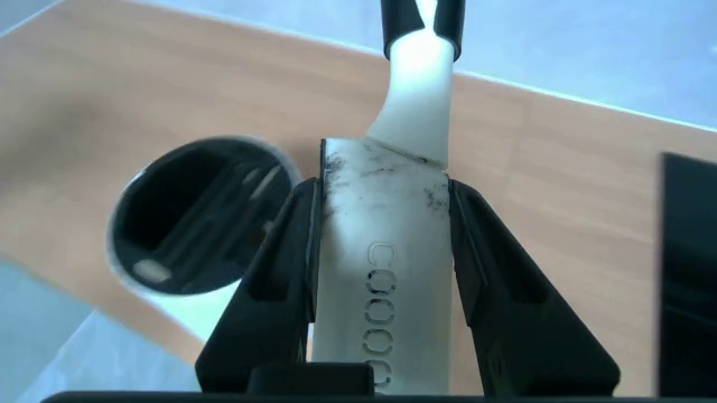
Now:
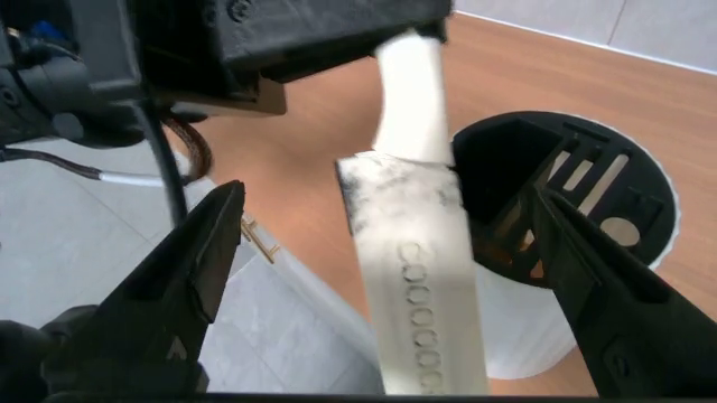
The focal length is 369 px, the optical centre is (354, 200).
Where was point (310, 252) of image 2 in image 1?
[85, 291]
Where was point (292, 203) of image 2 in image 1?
[66, 243]
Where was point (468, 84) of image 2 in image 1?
[248, 95]
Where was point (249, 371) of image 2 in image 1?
out of view
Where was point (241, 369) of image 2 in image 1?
out of view
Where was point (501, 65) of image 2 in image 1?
[278, 73]
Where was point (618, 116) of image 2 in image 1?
[369, 112]
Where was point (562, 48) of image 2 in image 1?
[331, 53]
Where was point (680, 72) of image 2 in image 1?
hidden
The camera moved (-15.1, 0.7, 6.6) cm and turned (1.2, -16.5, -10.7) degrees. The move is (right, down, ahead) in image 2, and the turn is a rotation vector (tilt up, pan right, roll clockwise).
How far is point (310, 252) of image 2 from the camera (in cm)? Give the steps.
Match in image 1: (85, 291)
Lens distortion: small
Corrected for the turn = (85, 291) rotated by (-1.2, 16.5, 10.7) degrees = (211, 250)
Parallax in x = 211 - 310 = -99 px
Pixels from centre = 211 - 354 = -143 px
Depth = (focal length · move right - pixels from centre · move ahead) / parallax = (369 · (-15.1) - (-143) · 6.6) / (-99) = (-5571.9 - (-943.8)) / (-99) = -4628.1 / (-99) = 46.7 cm
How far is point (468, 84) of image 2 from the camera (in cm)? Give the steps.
Match in image 1: (248, 95)
Lens distortion: small
Corrected for the turn = (248, 95) rotated by (-1.2, 16.5, 10.7) degrees = (376, 99)
Parallax in x = 376 - 468 = -92 px
Pixels from centre = 376 - 354 = 22 px
Depth = (focal length · move right - pixels from centre · move ahead) / parallax = (369 · (-15.1) - 22 · 6.6) / (-92) = (-5571.9 - 145.2) / (-92) = -5717.1 / (-92) = 62.1 cm
